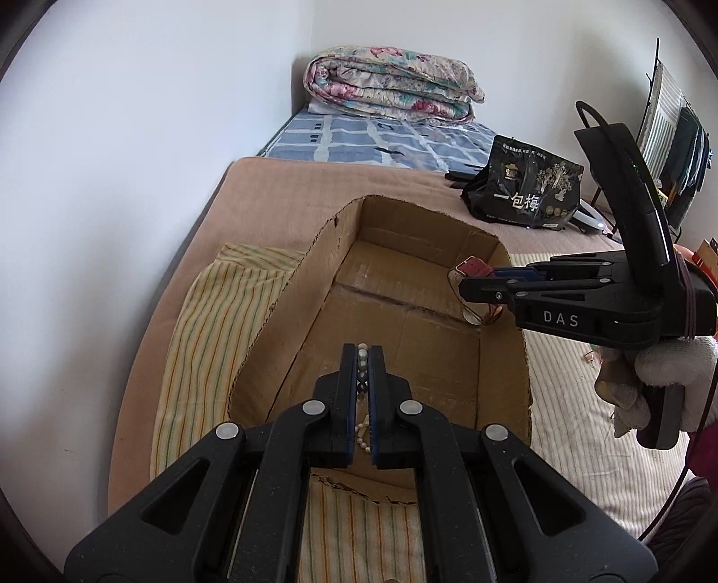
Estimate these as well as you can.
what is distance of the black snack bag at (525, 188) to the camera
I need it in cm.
39.1cm.
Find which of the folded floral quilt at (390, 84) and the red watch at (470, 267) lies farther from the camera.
The folded floral quilt.
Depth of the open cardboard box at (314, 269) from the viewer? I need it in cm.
22.4cm.
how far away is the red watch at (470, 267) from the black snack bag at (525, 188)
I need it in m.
0.310m.
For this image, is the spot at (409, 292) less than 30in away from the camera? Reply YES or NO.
YES.
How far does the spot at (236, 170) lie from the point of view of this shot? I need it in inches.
16.9in.
